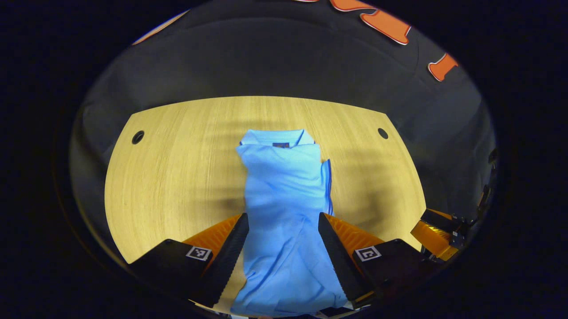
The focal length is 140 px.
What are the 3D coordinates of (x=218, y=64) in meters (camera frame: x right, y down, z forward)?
(-0.159, -0.271, 0.238)

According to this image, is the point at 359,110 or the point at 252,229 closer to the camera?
the point at 252,229

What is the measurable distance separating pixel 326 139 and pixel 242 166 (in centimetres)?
23.6

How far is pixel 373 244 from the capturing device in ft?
0.24

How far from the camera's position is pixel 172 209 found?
22.5cm

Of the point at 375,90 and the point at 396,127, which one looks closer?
the point at 375,90

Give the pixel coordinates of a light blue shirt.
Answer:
(284, 190)

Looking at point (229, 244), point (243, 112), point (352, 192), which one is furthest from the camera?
point (243, 112)

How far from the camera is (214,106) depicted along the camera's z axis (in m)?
0.38

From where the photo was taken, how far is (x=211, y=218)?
0.780ft

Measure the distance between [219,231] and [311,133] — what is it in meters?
0.35

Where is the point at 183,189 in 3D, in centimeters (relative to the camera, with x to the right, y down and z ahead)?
(-22.5, 6.8, 25.2)

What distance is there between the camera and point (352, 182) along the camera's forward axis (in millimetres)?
324

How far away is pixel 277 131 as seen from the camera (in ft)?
1.13

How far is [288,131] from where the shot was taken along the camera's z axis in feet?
1.13

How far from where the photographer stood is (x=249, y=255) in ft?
0.66

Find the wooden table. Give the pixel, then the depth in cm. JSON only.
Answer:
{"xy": [178, 177], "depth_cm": 26.3}

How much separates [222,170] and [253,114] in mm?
207

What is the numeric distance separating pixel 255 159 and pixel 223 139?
11.6 centimetres
